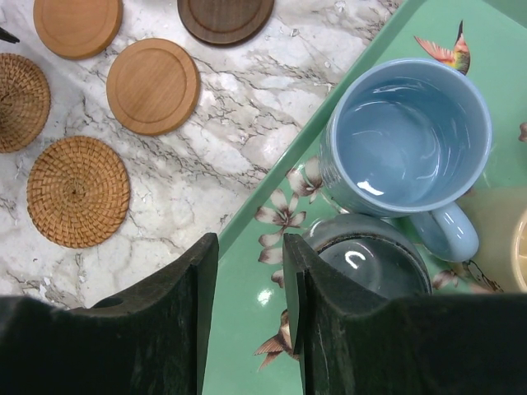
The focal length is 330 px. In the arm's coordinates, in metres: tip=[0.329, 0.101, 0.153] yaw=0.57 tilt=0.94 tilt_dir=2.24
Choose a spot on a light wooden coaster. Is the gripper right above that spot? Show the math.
Light wooden coaster: at (152, 84)
Spot straight below the gripper: (275, 227)
Offset right in the image ~ -0.113 m
Offset up in the image ~ 0.132 m
Image right, in the arm's axes = (cos(yaw), sin(yaw)) = (cos(0.57), sin(0.57)) = (0.842, 0.540)
Image up, in the arm's axes = (-sin(yaw), cos(yaw)) = (-0.540, 0.842)
Move = offset right * image right + offset up * image up = -0.113 * (0.842, 0.540) + 0.132 * (-0.540, 0.842) = (-0.166, 0.050) m
Goal = tip + move = (0.329, 0.101) + (-0.166, 0.050) = (0.163, 0.151) m
Length of the move = sqrt((-0.166)**2 + 0.050**2) = 0.173 m
Lined up (within 0.02 m)? 0.173 >= 0.02, so no
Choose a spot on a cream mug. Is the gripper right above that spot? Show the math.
Cream mug: at (496, 211)
Spot straight below the gripper: (275, 227)
Offset right in the image ~ 0.141 m
Offset up in the image ~ 0.012 m
Image right, in the arm's axes = (cos(yaw), sin(yaw)) = (cos(0.57), sin(0.57)) = (0.842, 0.540)
Image up, in the arm's axes = (-sin(yaw), cos(yaw)) = (-0.540, 0.842)
Move = offset right * image right + offset up * image up = 0.141 * (0.842, 0.540) + 0.012 * (-0.540, 0.842) = (0.112, 0.086) m
Goal = tip + move = (0.329, 0.101) + (0.112, 0.086) = (0.441, 0.187) m
Length of the move = sqrt(0.112**2 + 0.086**2) = 0.141 m
Lined up (within 0.02 m)? 0.141 >= 0.02, so no
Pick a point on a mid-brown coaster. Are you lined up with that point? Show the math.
Mid-brown coaster: at (77, 184)
Spot straight below the gripper: (275, 227)
Offset right in the image ~ -0.189 m
Offset up in the image ~ 0.040 m
Image right, in the arm's axes = (cos(yaw), sin(yaw)) = (cos(0.57), sin(0.57)) = (0.842, 0.540)
Image up, in the arm's axes = (-sin(yaw), cos(yaw)) = (-0.540, 0.842)
Move = offset right * image right + offset up * image up = -0.189 * (0.842, 0.540) + 0.040 * (-0.540, 0.842) = (-0.181, -0.068) m
Goal = tip + move = (0.329, 0.101) + (-0.181, -0.068) = (0.148, 0.033) m
Length of the move = sqrt((-0.181)**2 + (-0.068)**2) = 0.193 m
Lined up (within 0.02 m)? 0.193 >= 0.02, so no
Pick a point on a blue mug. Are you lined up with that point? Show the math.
Blue mug: at (405, 143)
Spot straight below the gripper: (275, 227)
Offset right in the image ~ 0.109 m
Offset up in the image ~ 0.069 m
Image right, in the arm's axes = (cos(yaw), sin(yaw)) = (cos(0.57), sin(0.57)) = (0.842, 0.540)
Image up, in the arm's axes = (-sin(yaw), cos(yaw)) = (-0.540, 0.842)
Move = offset right * image right + offset up * image up = 0.109 * (0.842, 0.540) + 0.069 * (-0.540, 0.842) = (0.055, 0.117) m
Goal = tip + move = (0.329, 0.101) + (0.055, 0.117) = (0.384, 0.218) m
Length of the move = sqrt(0.055**2 + 0.117**2) = 0.129 m
Lined up (within 0.02 m)? 0.129 >= 0.02, so no
